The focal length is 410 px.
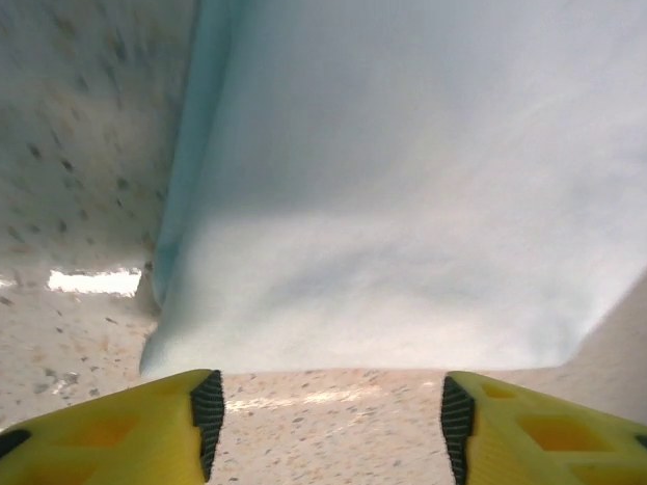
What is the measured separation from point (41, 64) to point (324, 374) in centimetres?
14.2

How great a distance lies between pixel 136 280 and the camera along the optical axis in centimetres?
12.1

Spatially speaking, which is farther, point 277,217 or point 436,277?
point 436,277

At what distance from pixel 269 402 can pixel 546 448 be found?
11.7 centimetres

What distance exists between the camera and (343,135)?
0.122m

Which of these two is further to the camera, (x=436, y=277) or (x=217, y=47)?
(x=436, y=277)

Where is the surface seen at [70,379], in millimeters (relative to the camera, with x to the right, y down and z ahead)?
(-79, 43, 125)

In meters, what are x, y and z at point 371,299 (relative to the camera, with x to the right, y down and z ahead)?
(0.017, 0.021, 0.146)

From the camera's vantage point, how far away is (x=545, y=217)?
0.164m

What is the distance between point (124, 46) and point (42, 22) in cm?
1.6

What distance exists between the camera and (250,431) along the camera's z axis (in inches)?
6.64

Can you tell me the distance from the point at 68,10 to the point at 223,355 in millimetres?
101

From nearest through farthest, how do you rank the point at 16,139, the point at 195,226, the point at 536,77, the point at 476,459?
1. the point at 476,459
2. the point at 16,139
3. the point at 195,226
4. the point at 536,77

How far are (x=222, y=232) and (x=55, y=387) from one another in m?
0.073

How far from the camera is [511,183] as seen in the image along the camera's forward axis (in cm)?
15.1

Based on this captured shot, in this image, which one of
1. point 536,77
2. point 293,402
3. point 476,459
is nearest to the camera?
point 476,459

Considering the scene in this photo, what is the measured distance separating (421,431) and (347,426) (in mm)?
56

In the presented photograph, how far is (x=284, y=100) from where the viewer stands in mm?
113

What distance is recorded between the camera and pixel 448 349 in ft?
0.578

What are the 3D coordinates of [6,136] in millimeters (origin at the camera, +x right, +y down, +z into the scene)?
(-74, -25, 93)

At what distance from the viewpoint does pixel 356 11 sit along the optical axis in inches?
4.41

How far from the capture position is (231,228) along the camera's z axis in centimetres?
11.8

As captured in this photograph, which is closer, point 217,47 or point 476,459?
point 476,459
